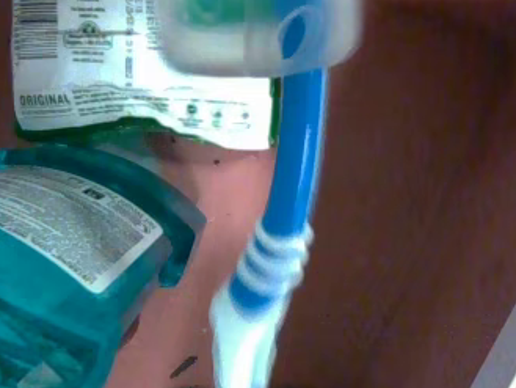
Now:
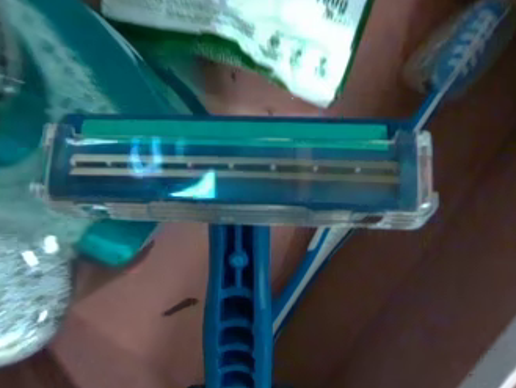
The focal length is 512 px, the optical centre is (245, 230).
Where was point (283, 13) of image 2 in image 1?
[192, 80]
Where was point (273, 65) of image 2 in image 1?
[196, 132]
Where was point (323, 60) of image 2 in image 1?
[246, 115]
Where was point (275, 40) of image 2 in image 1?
[192, 108]
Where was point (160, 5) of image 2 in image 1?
[70, 106]
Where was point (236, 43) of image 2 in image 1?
[155, 120]
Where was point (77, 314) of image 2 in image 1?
out of view
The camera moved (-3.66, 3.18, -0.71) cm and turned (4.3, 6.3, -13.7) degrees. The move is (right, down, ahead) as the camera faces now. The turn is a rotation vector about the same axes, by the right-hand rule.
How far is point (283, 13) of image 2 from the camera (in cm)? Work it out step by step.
Match in image 1: (192, 80)
Lens distortion: small
With the camera's turn undone = (192, 80) rotated by (-4.3, -6.3, 13.7) degrees = (169, 104)
Parallax in x = 169 - 283 = -114 px
Pixels from centre = 169 - 245 = -76 px
Depth = (focal length · move right - pixels from centre · move ahead) / parallax = (512 · (-3.66) - (-76) · (-0.71)) / (-114) = (-1873.92 - 53.96) / (-114) = -1927.88 / (-114) = 16.9 cm
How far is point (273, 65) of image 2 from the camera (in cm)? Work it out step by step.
Match in image 1: (196, 132)
Lens distortion: small
With the camera's turn undone = (196, 132) rotated by (-4.3, -6.3, 13.7) degrees = (160, 154)
Parallax in x = 160 - 273 = -113 px
Pixels from centre = 160 - 245 = -85 px
Depth = (focal length · move right - pixels from centre · move ahead) / parallax = (512 · (-3.66) - (-85) · (-0.71)) / (-113) = (-1873.92 - 60.35) / (-113) = -1934.27 / (-113) = 17.1 cm
